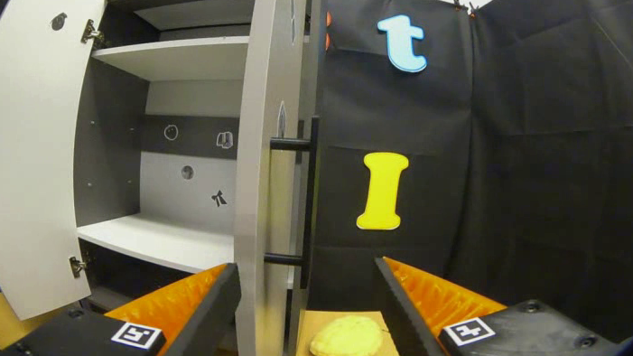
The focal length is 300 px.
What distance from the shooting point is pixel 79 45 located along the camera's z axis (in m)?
0.393

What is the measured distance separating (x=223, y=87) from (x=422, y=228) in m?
0.894

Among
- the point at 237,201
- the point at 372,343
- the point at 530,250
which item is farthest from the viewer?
the point at 530,250

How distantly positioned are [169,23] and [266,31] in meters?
0.698

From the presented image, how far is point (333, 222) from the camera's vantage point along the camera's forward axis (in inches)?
39.87

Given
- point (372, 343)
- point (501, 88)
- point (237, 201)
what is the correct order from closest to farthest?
point (237, 201)
point (372, 343)
point (501, 88)

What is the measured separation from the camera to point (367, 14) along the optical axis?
971 millimetres

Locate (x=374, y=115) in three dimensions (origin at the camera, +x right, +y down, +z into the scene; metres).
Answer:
(0.209, -0.250, 0.994)

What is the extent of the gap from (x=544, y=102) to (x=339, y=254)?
91.9 centimetres

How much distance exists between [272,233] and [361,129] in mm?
811

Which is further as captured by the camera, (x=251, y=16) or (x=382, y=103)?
(x=382, y=103)

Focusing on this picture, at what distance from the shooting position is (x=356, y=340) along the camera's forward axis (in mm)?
572

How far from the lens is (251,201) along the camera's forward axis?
0.586 feet

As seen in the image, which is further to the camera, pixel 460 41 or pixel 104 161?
pixel 460 41

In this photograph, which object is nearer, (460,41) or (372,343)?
(372,343)

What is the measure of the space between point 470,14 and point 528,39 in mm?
426

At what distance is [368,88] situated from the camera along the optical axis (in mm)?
985

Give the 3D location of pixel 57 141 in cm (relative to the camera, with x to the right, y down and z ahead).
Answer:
(-52.2, -5.6, 40.5)

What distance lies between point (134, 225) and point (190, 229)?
154 millimetres

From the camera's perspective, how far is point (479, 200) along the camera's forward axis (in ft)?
3.248

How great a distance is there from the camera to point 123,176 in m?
0.667

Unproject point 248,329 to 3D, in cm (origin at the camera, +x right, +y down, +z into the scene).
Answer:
(-4.8, 13.4, 19.0)

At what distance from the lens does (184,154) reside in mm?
738
